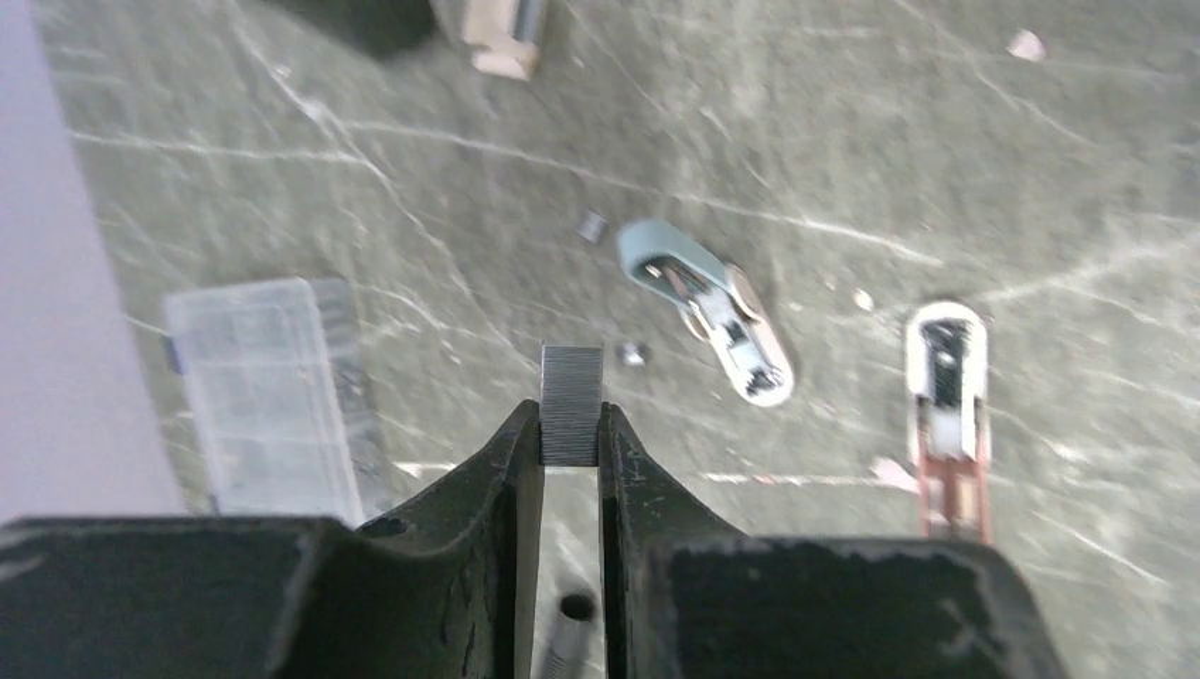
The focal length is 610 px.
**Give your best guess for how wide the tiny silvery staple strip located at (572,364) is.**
I'd put it at 1.2 cm.

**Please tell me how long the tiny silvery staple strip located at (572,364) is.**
I'd put the tiny silvery staple strip located at (572,364) at 2.5 cm.

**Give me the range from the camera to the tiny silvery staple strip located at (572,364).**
The tiny silvery staple strip located at (572,364) sits about 12.5 cm away.

